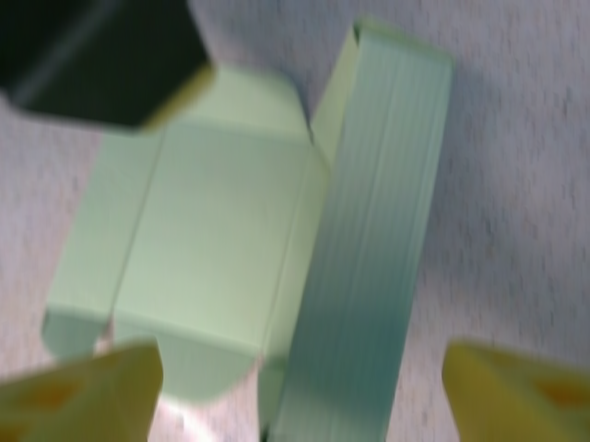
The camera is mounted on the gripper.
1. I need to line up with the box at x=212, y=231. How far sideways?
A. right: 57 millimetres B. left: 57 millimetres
B.
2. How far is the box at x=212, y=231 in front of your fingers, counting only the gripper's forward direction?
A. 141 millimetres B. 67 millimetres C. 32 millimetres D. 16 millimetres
A.
